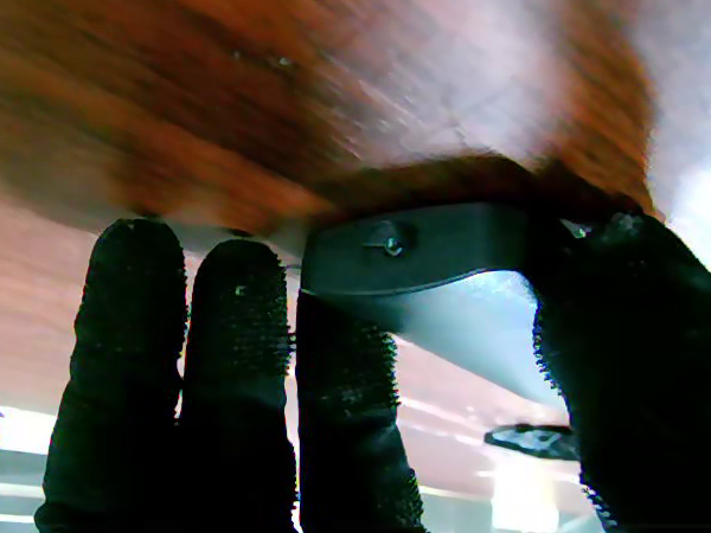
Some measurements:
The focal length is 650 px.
(1) Find the real distance, not the image one, between the spot at (197, 111) and the spot at (123, 313). Answer in centimeters.
Solution: 3.5
(2) The spot at (190, 65) or the spot at (123, 313), farther from camera?
Solution: spot at (123, 313)
(3) Estimate the distance between the camera and the spot at (501, 293). Answer in centimeters.
Solution: 9.4
(4) distance camera the spot at (197, 111)
Answer in centimeters.
Solution: 8.0
(5) From the spot at (18, 91), how far is the spot at (103, 275), in centimeters?
Solution: 3.2
(6) What distance separates the spot at (403, 30) from the camera, in centimeters?
Solution: 6.8
(7) depth from camera for the spot at (18, 91)
Answer in centimeters.
Solution: 7.6
(8) From the viewpoint of this shot, is the spot at (103, 275) under 20 cm away? (Y/N)
Solution: Y
